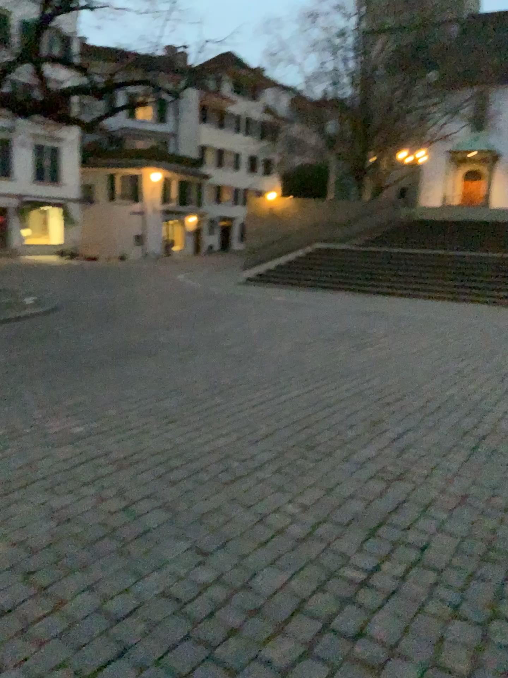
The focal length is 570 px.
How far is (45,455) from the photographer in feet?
11.6

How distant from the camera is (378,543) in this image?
8.57 ft

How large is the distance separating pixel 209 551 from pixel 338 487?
1003 millimetres

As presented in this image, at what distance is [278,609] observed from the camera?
2109 millimetres

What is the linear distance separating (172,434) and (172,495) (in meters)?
1.03

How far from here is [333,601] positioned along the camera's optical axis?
2168 mm

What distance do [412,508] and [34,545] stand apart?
73.8 inches

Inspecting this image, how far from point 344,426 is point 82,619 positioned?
270 cm

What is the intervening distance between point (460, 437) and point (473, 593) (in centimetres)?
207

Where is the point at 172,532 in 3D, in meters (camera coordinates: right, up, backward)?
(-0.38, -0.94, -2.64)

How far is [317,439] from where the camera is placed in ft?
13.2

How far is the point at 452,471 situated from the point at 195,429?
70.9 inches

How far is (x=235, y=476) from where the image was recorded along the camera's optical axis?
3.33 metres

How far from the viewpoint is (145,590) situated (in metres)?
2.19

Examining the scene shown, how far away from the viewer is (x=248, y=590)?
221 centimetres

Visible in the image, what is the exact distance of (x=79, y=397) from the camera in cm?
487

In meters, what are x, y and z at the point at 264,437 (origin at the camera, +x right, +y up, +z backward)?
(0.08, -0.76, -4.06)

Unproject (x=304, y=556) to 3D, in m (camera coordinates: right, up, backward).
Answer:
(0.22, -0.98, -2.47)
